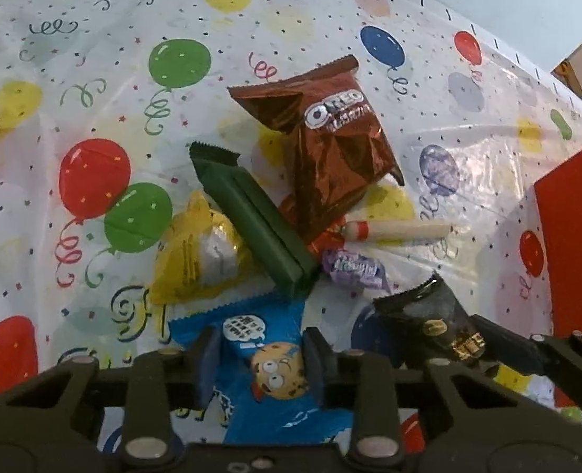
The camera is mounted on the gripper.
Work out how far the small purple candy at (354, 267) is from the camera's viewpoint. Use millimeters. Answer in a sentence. Along the camera's viewing axis, the small purple candy at (354, 267) is 204 millimeters out.
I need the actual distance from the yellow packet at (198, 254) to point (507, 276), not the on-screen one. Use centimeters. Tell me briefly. Straight-line distance, the yellow packet at (198, 254) to point (507, 276): 21.9 centimeters.
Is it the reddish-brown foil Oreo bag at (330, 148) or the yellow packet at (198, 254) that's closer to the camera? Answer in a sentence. Weighing the reddish-brown foil Oreo bag at (330, 148) against the yellow packet at (198, 254) for camera distance, the nearer is the yellow packet.
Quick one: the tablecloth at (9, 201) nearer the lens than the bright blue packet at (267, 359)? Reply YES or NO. NO
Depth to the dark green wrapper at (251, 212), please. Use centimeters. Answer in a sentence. The range from the camera to the dark green wrapper at (251, 212) is 17.2 centimeters.
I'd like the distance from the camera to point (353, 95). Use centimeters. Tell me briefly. In camera coordinates, point (353, 95) has a depth of 19.5 centimeters.
